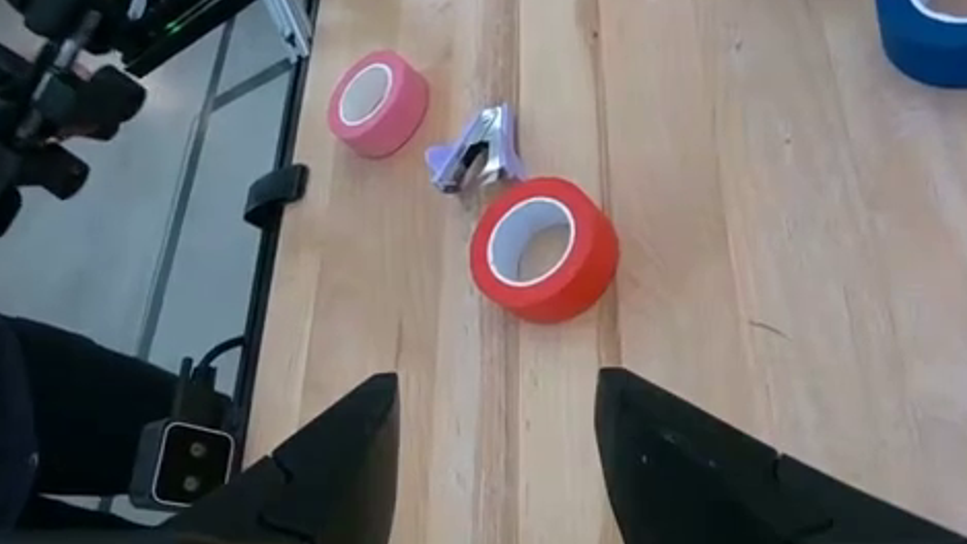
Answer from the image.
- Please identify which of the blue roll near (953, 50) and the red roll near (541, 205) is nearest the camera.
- the blue roll
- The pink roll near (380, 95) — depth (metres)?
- 0.398 m
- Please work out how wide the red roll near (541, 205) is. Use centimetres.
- 6.4 cm
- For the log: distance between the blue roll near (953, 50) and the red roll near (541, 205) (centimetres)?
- 15.0 cm
